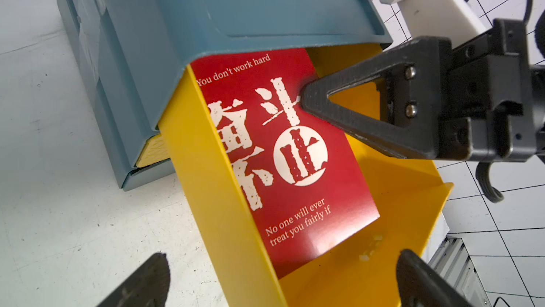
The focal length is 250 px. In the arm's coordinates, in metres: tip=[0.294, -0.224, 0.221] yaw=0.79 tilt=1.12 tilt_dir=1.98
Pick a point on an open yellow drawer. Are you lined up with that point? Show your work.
Open yellow drawer: at (351, 299)
Where the gripper would land if lowered vertically: (263, 261)
Error right in the picture ≈ 0.070 m
Error up in the picture ≈ -0.017 m
Picture right, in the arm's axes = (cos(yaw), sin(yaw)) = (cos(0.79), sin(0.79)) = (0.704, 0.710)
Picture up, in the arm's axes = (-sin(yaw), cos(yaw)) = (-0.710, 0.704)
Move = error right * picture right + error up * picture up = 0.070 * (0.704, 0.710) + (-0.017) * (-0.710, 0.704) = (0.061, 0.038) m
Goal = tip + move = (0.294, -0.224) + (0.061, 0.038) = (0.355, -0.186) m
Distance to move = sqrt(0.061^2 + 0.038^2) = 0.072 m
Lined up (within 0.02 m)? 0.072 >= 0.02, so no
